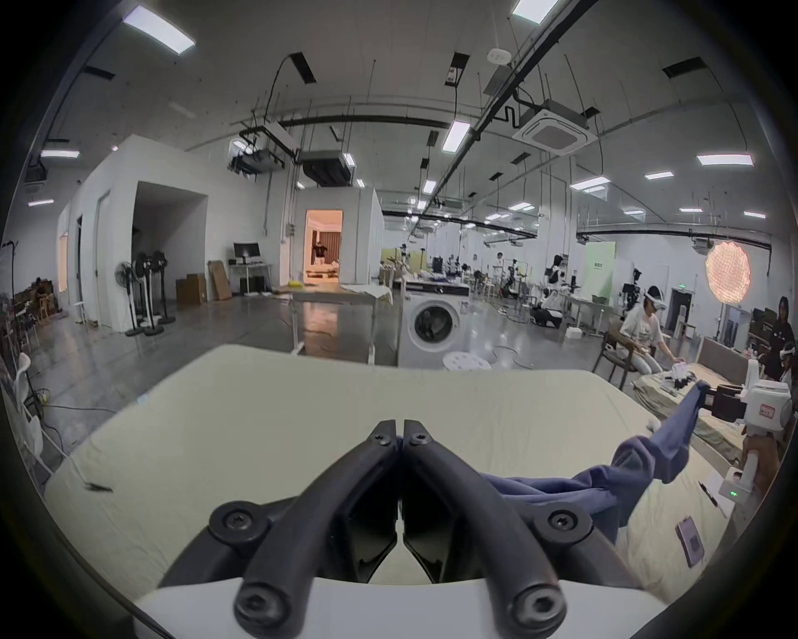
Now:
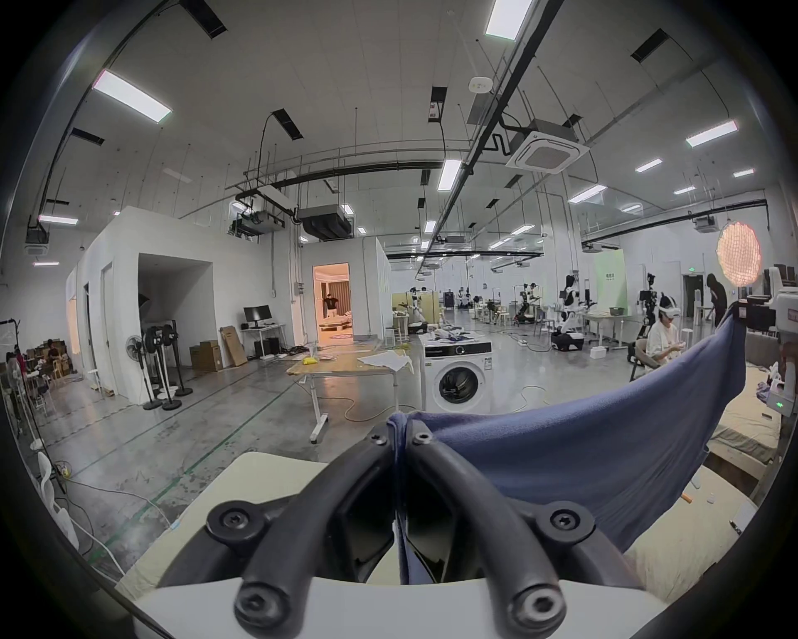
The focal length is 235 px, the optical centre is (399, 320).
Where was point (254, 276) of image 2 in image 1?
[247, 214]
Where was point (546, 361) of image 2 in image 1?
[523, 332]
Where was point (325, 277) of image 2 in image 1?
[317, 225]
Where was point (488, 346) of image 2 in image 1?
[466, 291]
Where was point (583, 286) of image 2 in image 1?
[571, 273]
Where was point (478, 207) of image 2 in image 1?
[480, 178]
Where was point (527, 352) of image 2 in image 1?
[505, 320]
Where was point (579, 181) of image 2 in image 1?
[586, 172]
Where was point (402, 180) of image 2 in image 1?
[409, 136]
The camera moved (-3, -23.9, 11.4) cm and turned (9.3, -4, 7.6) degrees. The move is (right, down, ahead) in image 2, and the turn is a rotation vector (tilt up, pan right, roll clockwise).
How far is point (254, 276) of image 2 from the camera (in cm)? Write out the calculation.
In image 1: (247, 214)
Lens distortion: too large to triangulate
Depth by eye ≈ 537.6 cm
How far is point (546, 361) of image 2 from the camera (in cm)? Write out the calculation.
In image 1: (523, 332)
Lens distortion: too large to triangulate
Depth by eye ≈ 363.1 cm
